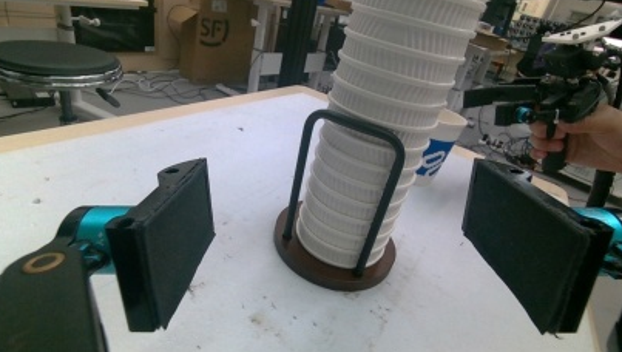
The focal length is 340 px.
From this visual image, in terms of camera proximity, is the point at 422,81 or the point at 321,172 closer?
the point at 422,81

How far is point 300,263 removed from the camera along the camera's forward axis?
0.258 m

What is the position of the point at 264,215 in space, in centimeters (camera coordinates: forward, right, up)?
(31.7, -4.4, -3.7)

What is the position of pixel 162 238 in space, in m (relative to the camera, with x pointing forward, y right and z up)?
(0.064, -0.029, -0.012)

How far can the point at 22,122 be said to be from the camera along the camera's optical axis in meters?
1.547

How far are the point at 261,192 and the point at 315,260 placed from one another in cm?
11.3

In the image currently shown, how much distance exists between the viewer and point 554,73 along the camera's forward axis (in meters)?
0.388

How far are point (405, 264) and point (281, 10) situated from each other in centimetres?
232.1

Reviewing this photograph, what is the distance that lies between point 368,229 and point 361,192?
0.104ft

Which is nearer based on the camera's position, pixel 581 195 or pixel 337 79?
pixel 337 79

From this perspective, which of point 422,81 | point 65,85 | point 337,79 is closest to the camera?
point 422,81

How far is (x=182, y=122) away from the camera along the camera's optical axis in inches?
17.85

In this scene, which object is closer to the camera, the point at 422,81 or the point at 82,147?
the point at 422,81

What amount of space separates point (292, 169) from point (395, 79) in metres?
0.230

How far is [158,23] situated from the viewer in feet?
8.112

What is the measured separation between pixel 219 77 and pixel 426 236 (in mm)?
2556

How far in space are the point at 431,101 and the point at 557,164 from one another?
1.063ft

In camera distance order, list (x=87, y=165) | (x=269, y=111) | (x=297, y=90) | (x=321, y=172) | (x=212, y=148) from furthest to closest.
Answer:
(x=297, y=90)
(x=269, y=111)
(x=212, y=148)
(x=87, y=165)
(x=321, y=172)

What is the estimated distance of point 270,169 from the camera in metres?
0.394

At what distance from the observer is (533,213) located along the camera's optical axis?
0.221 ft

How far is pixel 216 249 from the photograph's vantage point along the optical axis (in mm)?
266

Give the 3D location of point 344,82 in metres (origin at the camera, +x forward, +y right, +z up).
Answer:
(0.209, 0.021, 0.058)

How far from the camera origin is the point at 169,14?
2.467 meters
